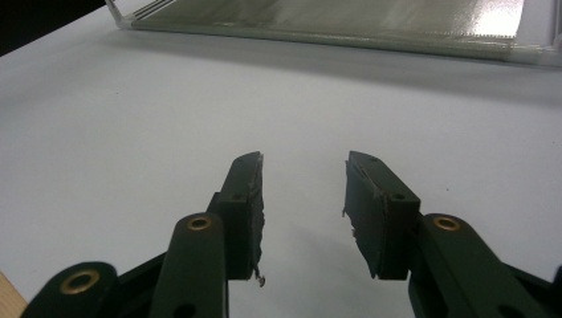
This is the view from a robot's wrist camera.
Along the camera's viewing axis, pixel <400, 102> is 7 in out.
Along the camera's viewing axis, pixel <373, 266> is 3 in out.
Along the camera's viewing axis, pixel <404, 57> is 9 in out.
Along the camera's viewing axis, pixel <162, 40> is 13 in out.
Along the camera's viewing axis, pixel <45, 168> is 8 in out.
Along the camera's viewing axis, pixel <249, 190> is 3 in out.
